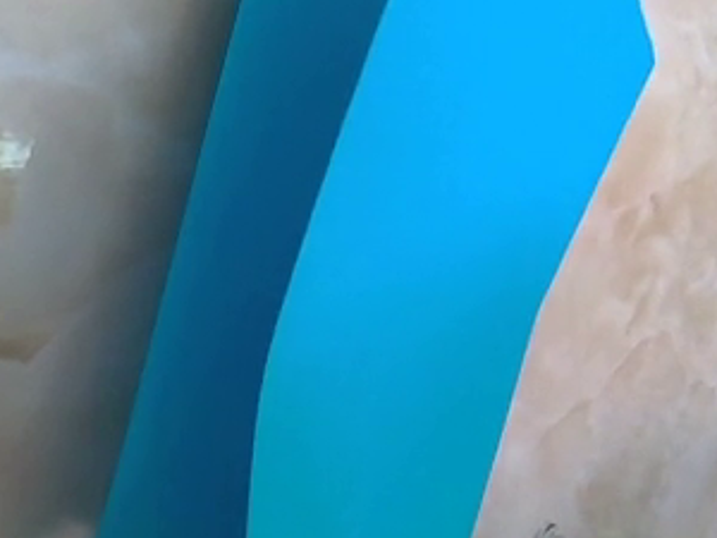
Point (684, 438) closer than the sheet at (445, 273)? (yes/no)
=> no
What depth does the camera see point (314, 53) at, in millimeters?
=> 113 mm
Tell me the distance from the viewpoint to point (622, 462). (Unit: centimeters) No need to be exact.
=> 22 cm
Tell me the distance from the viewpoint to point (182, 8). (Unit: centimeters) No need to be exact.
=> 11 cm
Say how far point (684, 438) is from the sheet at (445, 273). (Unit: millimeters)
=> 137 mm
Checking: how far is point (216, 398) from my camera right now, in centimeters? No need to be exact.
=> 11 cm
